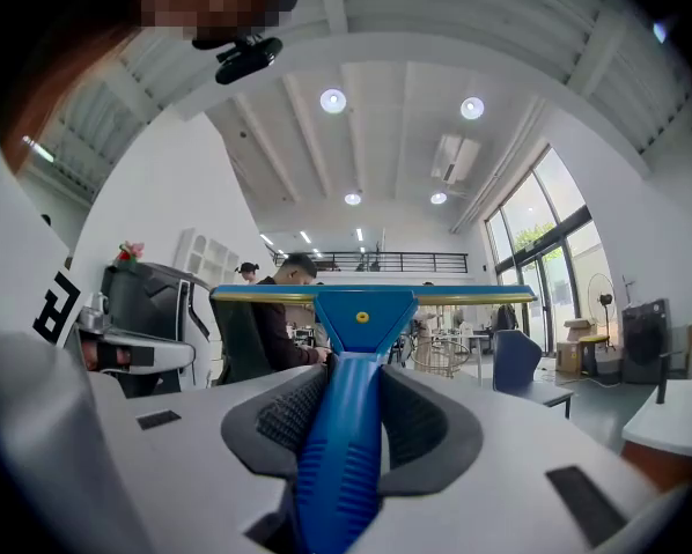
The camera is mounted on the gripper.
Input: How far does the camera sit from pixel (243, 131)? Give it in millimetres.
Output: 3901
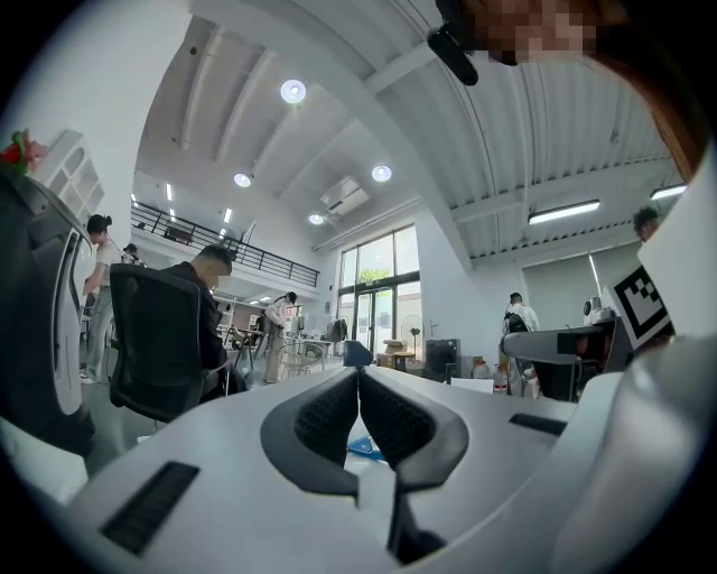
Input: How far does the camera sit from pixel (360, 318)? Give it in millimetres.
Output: 6005
